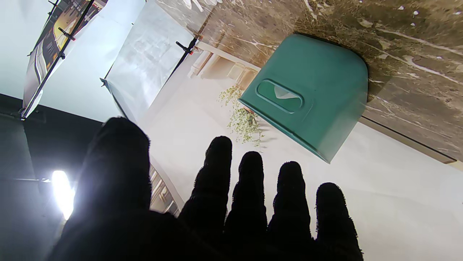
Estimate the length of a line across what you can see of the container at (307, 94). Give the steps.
Real size ≈ 14.6 cm
Edges: (283, 132), (341, 47)
Size in pixels = √((341 - 283)² + (132 - 47)²) = 103 px
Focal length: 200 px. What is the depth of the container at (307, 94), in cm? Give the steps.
Depth = focal length · real size / size in pixels = 200 · 14.6 / 103 = 28.3 cm
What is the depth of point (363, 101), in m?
0.36
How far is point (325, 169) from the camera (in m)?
0.58
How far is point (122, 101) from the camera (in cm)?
206.1
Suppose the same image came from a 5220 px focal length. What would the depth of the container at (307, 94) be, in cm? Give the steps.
Depth = focal length · real size / size in pixels = 5220 · 14.6 / 103 = 739.9 cm
